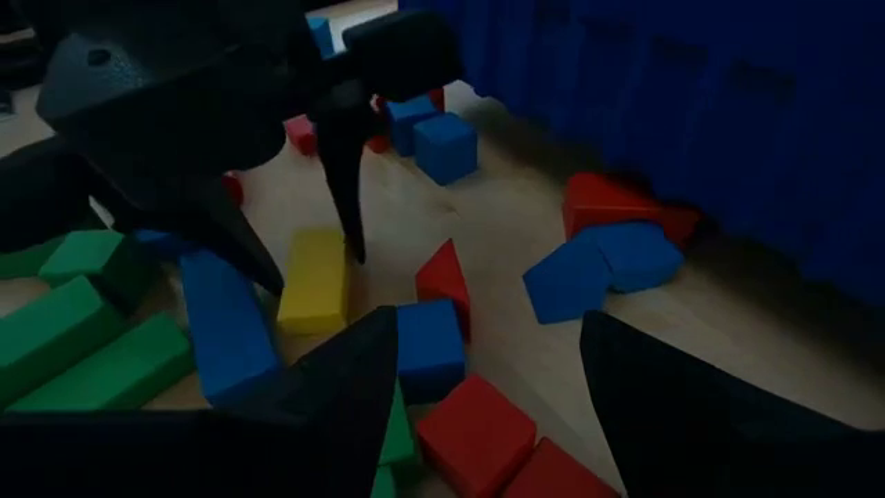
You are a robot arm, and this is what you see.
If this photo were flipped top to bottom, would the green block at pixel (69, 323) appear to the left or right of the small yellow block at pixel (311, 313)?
left
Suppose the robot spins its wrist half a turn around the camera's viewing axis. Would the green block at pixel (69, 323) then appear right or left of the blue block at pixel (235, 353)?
right
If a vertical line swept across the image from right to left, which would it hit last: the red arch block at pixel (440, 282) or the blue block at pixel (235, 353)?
the blue block
